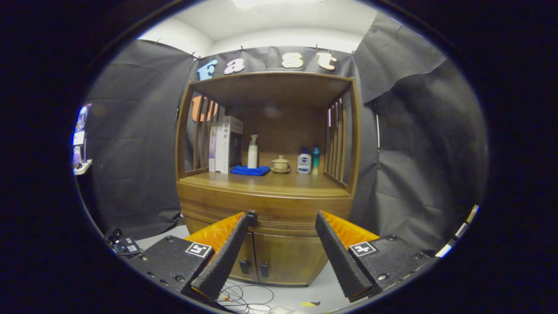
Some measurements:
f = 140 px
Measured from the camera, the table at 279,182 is 494 mm away.
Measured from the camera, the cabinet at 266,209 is 352 mm away.
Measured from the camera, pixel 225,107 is 692 mm away.
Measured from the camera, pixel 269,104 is 661 mm away.
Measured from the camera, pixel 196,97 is 1055 mm away.
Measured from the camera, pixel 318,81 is 379 mm away.
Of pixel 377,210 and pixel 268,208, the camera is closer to pixel 268,208.
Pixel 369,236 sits 77 mm from the camera.
